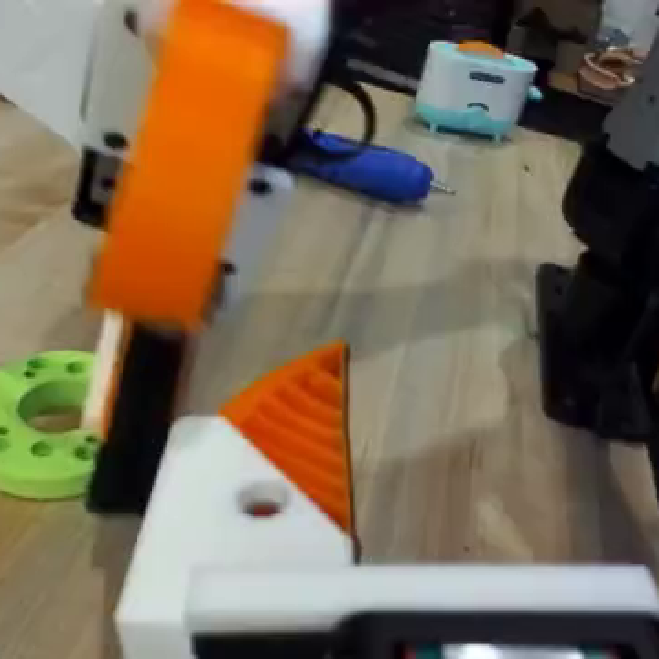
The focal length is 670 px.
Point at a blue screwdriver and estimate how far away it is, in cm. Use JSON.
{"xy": [383, 172], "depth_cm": 61.0}
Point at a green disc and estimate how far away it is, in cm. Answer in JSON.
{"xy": [33, 464], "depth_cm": 30.1}
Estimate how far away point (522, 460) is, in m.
0.40
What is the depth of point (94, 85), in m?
0.19
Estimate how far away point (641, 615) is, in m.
0.09
